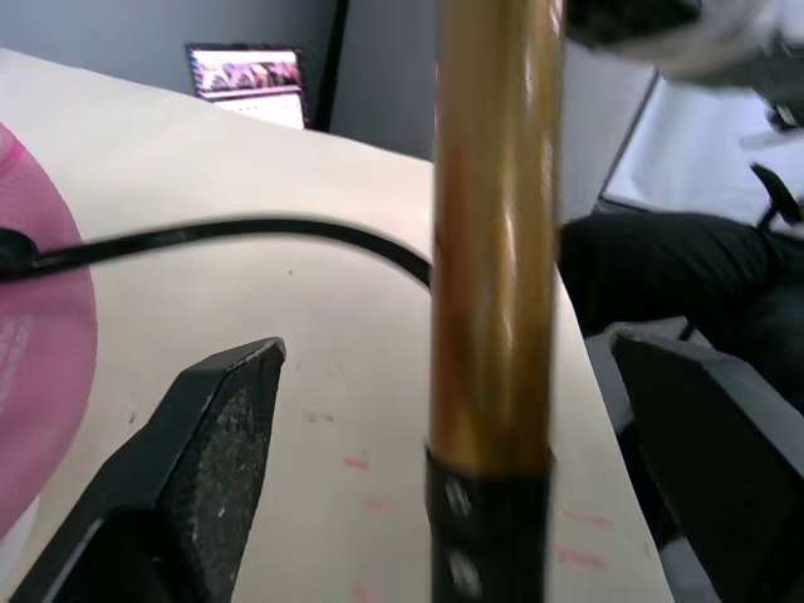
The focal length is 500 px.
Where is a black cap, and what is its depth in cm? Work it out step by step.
Pixel: (489, 520)
Opposite edges: (431, 525), (547, 525)
Apparent size = 547 − 431 = 116 px
Real size ≈ 2.0 cm
Distance from the camera = focal length × real size / apparent size = 500 × 2.0 / 116 = 8.6 cm
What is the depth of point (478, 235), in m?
0.080
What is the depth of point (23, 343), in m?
0.122
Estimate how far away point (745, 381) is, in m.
0.070
